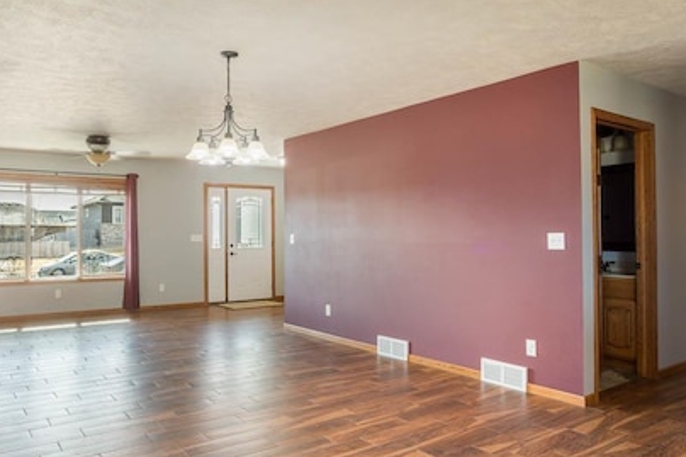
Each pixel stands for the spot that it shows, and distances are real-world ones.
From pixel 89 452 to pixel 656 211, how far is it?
4767 mm

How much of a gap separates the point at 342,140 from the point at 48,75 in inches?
126

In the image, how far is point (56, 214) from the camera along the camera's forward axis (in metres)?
7.71

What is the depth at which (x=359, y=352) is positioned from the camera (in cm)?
564

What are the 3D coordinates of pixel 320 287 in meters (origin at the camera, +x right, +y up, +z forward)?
(-0.30, -0.72, 6.41)

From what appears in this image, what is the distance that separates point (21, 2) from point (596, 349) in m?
4.42

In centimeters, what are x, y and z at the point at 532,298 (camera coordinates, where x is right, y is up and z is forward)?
(145, -54, 434)

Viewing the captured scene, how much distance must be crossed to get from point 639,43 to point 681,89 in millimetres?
1542

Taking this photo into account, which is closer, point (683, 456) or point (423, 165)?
point (683, 456)

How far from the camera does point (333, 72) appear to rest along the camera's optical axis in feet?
13.4

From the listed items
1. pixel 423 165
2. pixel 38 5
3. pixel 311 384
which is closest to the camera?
pixel 38 5

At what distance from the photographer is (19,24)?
287 cm

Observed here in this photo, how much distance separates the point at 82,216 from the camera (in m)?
7.92

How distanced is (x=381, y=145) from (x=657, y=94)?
242 cm

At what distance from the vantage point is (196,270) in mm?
8902

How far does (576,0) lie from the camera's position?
3.01 metres

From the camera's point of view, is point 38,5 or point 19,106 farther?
point 19,106

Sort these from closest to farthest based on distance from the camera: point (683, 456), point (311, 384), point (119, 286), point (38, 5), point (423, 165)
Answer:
point (38, 5) < point (683, 456) < point (311, 384) < point (423, 165) < point (119, 286)

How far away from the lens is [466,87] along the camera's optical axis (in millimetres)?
4709

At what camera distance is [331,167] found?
622cm

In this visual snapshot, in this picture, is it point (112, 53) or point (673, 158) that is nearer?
point (112, 53)

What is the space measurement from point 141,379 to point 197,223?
484cm

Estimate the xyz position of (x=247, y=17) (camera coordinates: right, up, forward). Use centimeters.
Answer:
(-56, 120, 295)
